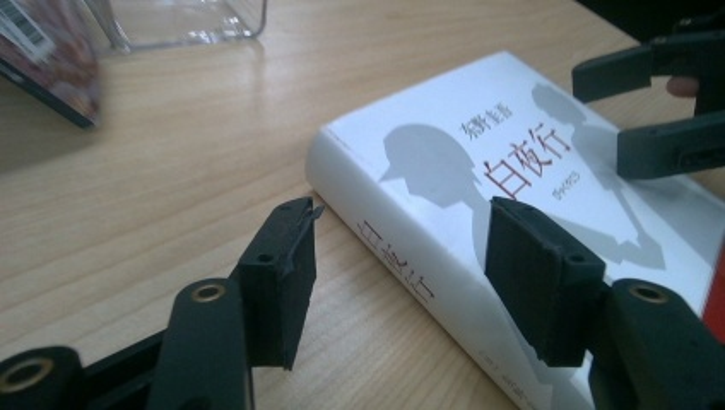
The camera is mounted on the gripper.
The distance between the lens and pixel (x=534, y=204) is 13.8 centimetres.
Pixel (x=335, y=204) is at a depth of 15.1 centimetres.
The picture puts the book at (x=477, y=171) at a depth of 14.6 centimetres.
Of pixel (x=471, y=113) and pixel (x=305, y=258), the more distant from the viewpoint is pixel (x=471, y=113).
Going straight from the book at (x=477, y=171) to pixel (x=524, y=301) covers 7.4 centimetres.
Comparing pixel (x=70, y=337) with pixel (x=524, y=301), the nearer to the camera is pixel (x=524, y=301).
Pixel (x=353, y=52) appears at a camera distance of 24.4 centimetres.
